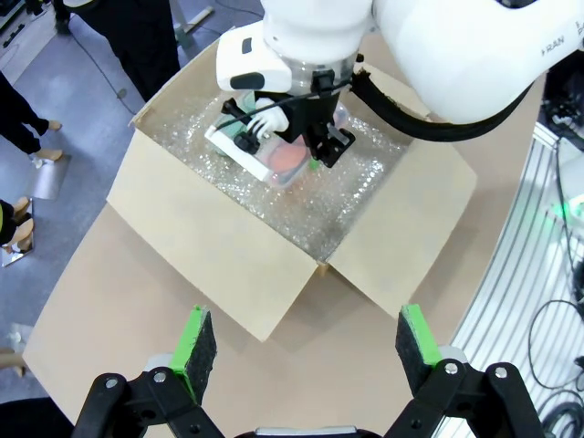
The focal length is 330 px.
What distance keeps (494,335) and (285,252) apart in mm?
485

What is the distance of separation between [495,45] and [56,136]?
2.361 meters

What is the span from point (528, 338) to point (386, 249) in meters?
0.466

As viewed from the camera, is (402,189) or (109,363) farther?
(109,363)

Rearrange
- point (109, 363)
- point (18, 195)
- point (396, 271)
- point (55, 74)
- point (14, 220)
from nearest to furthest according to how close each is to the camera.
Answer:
point (396, 271), point (109, 363), point (14, 220), point (18, 195), point (55, 74)

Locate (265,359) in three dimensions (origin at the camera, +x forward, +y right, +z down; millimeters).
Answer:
(445, -38, 192)

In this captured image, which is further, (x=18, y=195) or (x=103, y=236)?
(x=18, y=195)

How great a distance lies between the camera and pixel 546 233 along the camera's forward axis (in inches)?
23.64

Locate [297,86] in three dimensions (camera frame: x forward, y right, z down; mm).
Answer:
(269, 4, -119)

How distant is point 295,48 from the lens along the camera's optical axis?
0.749ft

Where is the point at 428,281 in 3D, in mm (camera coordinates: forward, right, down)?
(456, 202, 85)

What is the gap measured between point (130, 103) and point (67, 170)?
0.553m

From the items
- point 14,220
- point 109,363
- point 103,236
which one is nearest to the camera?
point 109,363

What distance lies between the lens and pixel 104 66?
188.0 centimetres

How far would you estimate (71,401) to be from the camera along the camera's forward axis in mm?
437

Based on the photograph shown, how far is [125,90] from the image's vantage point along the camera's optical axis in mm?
1770

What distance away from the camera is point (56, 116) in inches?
70.81

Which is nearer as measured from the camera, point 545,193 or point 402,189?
point 402,189

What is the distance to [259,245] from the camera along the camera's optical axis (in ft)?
1.293

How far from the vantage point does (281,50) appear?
238 millimetres

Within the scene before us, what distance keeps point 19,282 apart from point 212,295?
6.039ft

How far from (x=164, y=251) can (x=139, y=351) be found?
0.175 metres

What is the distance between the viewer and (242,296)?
0.406 metres
